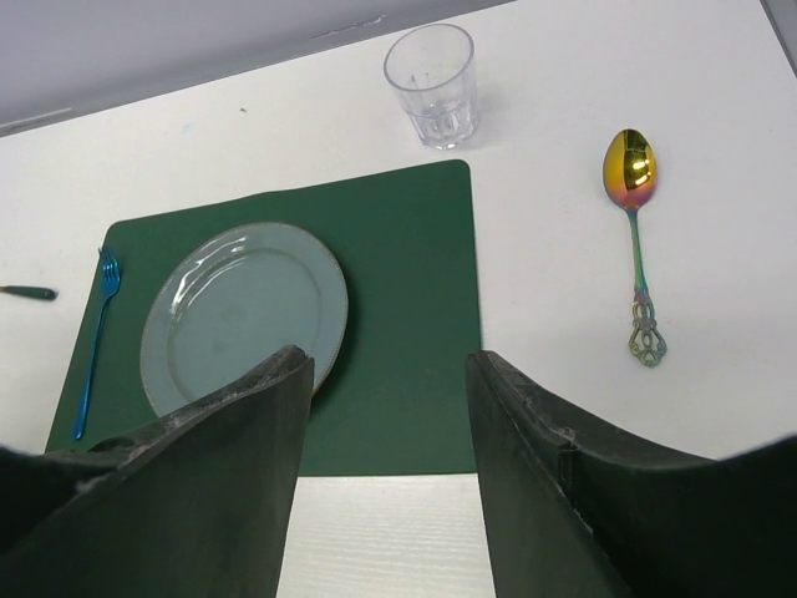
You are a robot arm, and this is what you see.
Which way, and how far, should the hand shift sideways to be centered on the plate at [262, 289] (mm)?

131mm left, roughly.

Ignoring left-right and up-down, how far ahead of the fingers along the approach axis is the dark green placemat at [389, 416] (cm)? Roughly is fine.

Approx. 10cm.

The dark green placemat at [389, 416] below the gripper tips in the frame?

Yes.

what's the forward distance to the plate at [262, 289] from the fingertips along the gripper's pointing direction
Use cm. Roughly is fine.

24cm along the approach axis.

